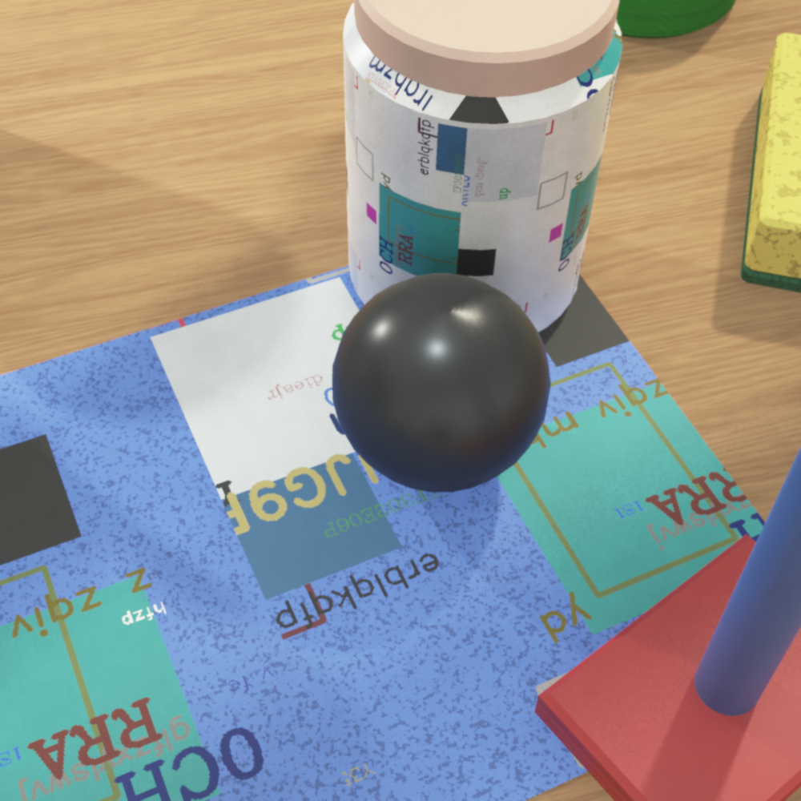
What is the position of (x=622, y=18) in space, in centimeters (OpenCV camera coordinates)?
(9.6, -16.5, 53.2)

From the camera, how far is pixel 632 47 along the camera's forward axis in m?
0.538

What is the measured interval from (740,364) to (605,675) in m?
0.140

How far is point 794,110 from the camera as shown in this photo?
0.464 meters

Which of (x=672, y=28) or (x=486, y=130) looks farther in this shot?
(x=672, y=28)

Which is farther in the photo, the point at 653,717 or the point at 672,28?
the point at 672,28

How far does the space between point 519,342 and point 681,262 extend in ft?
0.425

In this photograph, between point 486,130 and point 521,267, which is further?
point 521,267

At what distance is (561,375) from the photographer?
0.423 metres

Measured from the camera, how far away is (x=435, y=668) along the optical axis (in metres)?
0.355

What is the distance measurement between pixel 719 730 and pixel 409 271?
169mm

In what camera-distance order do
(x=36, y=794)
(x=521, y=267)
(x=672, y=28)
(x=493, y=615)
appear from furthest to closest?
(x=672, y=28) > (x=521, y=267) > (x=493, y=615) > (x=36, y=794)

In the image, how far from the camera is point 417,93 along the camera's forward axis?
347 mm

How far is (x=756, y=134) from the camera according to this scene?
49.7 cm

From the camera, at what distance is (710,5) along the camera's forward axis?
0.532 meters

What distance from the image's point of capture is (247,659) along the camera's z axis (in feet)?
1.168

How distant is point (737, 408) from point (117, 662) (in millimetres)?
217

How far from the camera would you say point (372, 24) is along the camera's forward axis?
0.345 meters

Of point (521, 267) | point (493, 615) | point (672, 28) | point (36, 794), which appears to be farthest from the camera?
point (672, 28)

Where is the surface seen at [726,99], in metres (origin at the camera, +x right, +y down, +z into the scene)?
(0.137, -0.126, 0.517)

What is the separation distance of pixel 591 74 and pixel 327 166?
158 millimetres

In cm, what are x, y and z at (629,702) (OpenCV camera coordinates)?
(6.2, 8.2, 33.4)

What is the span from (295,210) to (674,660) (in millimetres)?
227
